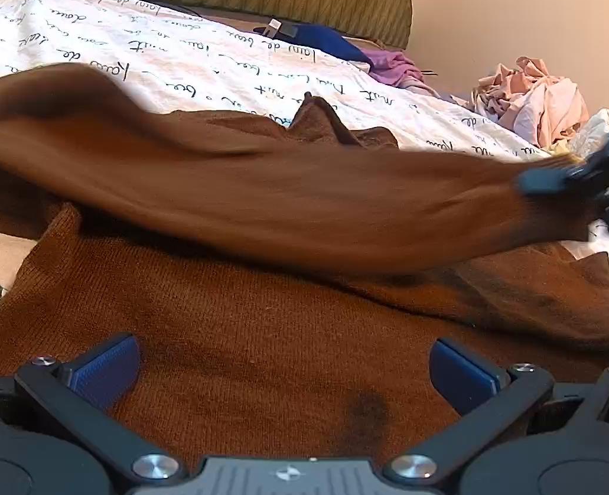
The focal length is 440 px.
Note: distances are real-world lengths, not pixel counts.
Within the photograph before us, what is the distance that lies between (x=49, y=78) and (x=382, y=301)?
0.19 m

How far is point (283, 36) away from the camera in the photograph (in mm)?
932

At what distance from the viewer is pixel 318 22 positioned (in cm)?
146.6

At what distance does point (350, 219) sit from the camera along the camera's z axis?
0.714ft

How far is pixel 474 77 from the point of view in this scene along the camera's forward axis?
1925 mm

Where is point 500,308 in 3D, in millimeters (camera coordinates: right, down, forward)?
(113, 36, 235)

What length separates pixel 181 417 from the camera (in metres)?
0.12

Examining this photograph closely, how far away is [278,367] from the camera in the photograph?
6.15 inches

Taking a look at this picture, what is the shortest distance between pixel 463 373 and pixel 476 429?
42 mm

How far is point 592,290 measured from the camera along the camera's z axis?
0.30 m

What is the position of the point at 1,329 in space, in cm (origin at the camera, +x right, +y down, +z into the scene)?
(-9.2, 2.6, 10.9)

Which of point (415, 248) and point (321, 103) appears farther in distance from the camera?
point (321, 103)

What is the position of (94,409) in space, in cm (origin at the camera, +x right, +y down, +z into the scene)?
(-4.0, 3.1, 7.3)

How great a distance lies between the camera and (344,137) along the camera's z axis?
34.8cm

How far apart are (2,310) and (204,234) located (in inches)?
3.50

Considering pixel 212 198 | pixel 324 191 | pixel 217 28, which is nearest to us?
pixel 212 198

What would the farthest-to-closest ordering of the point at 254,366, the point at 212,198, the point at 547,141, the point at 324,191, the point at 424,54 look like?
the point at 424,54
the point at 547,141
the point at 324,191
the point at 212,198
the point at 254,366

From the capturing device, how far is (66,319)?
5.08 inches

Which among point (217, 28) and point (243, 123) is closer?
point (243, 123)

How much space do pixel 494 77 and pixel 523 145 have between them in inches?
22.20

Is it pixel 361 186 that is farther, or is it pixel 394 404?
pixel 361 186

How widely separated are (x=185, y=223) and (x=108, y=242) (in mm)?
33

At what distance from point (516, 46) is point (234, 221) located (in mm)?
2105
